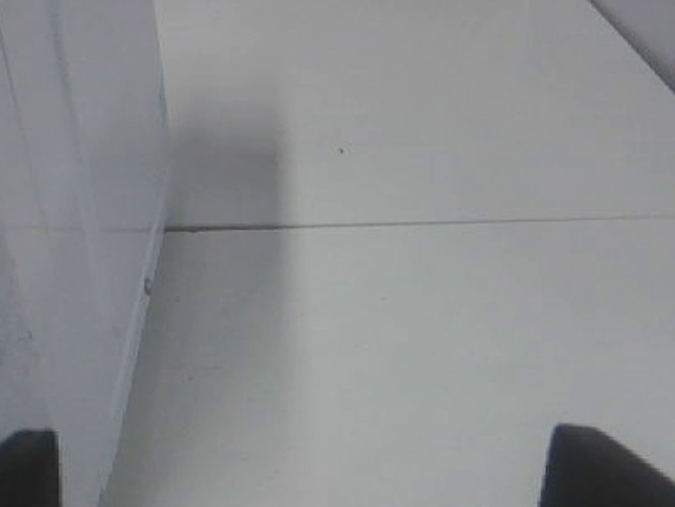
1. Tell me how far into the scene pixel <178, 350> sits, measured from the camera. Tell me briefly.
42.8cm.
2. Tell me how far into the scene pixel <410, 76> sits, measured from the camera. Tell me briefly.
72.2cm.
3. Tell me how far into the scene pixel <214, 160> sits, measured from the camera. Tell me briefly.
59.4cm.
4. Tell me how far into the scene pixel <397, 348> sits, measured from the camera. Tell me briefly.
43.3cm.
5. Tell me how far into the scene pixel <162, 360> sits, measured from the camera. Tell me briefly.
42.1cm.
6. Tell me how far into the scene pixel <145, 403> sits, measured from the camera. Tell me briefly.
39.6cm.
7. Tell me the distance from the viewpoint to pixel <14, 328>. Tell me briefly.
Maybe 24.2cm.
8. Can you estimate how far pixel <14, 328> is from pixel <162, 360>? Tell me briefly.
About 18.2cm apart.
